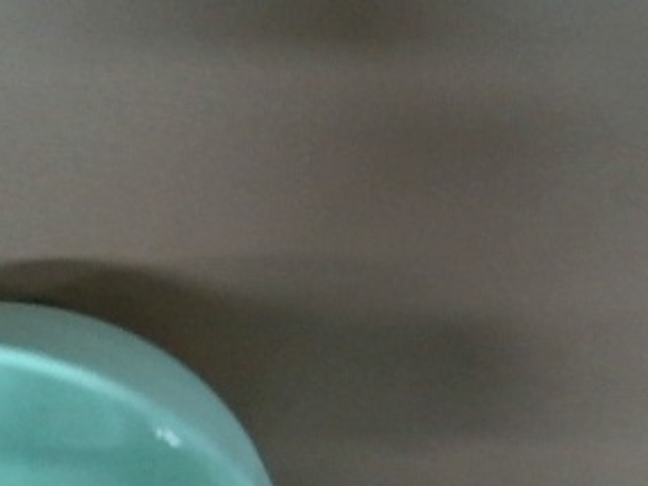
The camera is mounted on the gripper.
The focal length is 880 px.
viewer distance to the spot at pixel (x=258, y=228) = 8 inches.
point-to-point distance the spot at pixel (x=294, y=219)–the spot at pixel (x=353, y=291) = 1 inch.
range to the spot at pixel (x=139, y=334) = 9 inches.
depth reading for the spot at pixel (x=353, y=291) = 9 inches.
